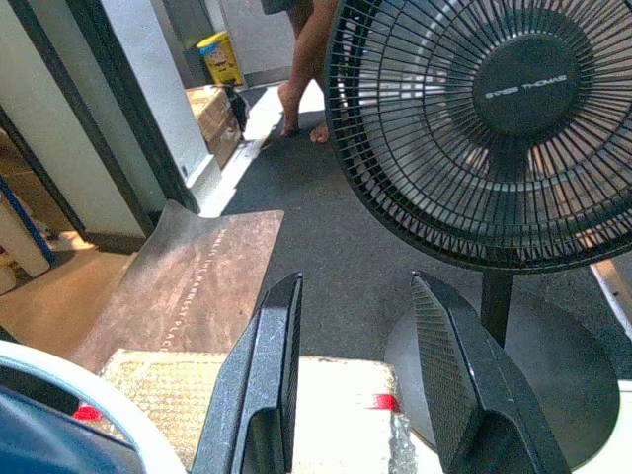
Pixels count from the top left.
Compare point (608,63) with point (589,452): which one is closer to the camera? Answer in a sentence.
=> The nearer one is point (608,63).
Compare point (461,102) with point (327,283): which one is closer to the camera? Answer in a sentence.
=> The nearer one is point (461,102).
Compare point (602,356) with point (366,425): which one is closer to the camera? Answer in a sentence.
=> The nearer one is point (366,425).
